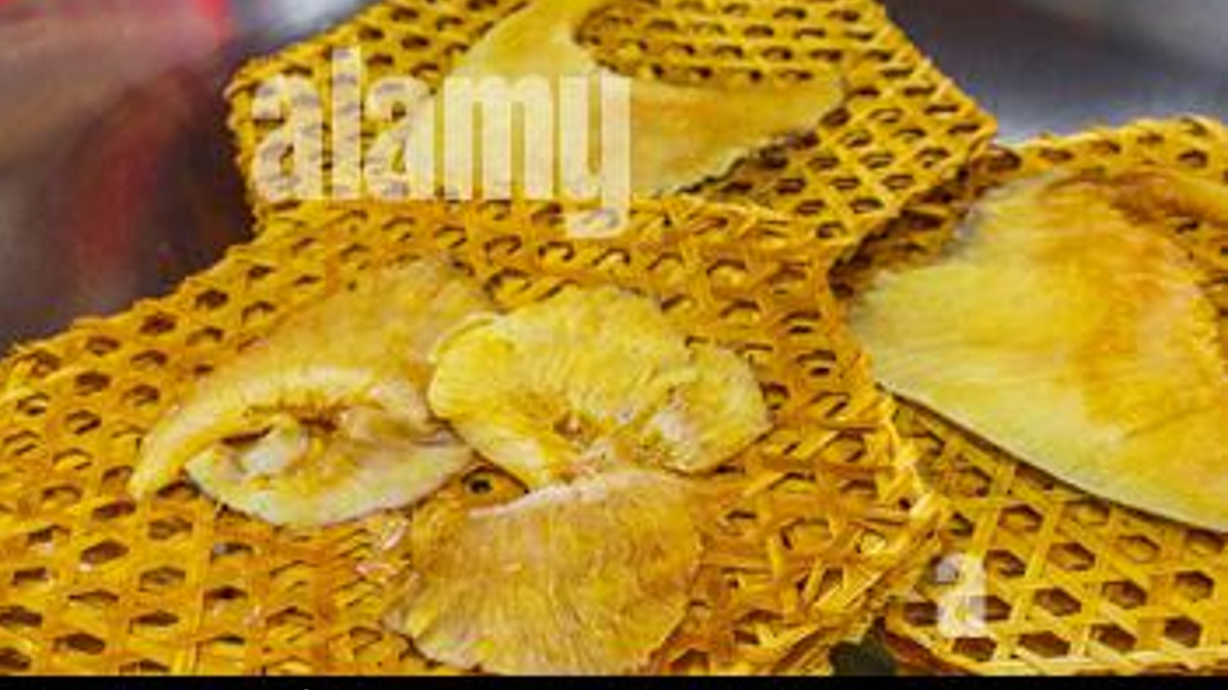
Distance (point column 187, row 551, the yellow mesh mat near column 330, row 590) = 0.046 meters
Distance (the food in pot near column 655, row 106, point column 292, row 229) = 0.140 meters
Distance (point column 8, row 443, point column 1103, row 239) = 0.362 meters
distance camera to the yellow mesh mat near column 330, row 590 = 0.742 meters
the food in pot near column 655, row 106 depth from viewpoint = 0.910 meters
